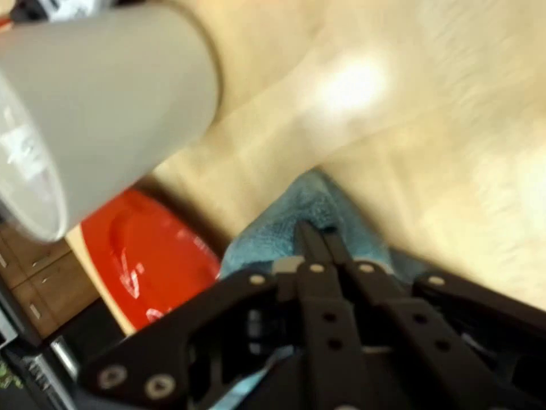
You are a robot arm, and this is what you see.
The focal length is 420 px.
In this image, which is closer: the tall white cup located at (128, 97) or pixel (77, 311)? -> The tall white cup located at (128, 97).
Let me know the depth of pixel (530, 228). -> 7.5 inches.
Which one is deeper in the image, pixel (540, 240) or pixel (42, 337)? -> Pixel (42, 337).
Which of pixel (309, 274) and pixel (456, 167) is the camera farther from? -> Pixel (456, 167).
